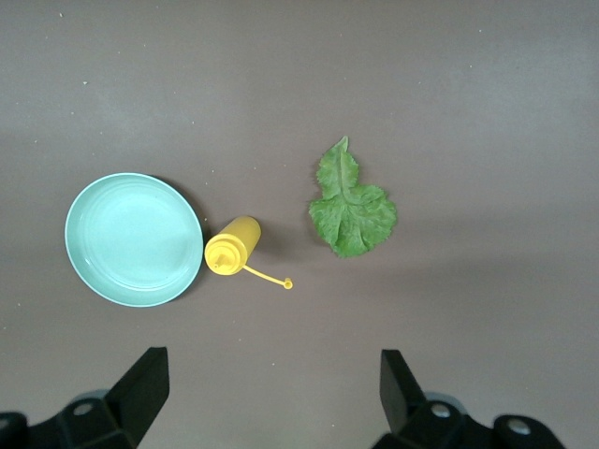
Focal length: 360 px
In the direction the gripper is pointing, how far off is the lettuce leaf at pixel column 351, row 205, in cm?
~36.5 cm.
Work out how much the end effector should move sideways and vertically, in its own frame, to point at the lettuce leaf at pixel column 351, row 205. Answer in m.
0.085 m to the right, 0.048 m up.
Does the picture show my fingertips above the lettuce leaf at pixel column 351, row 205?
No.
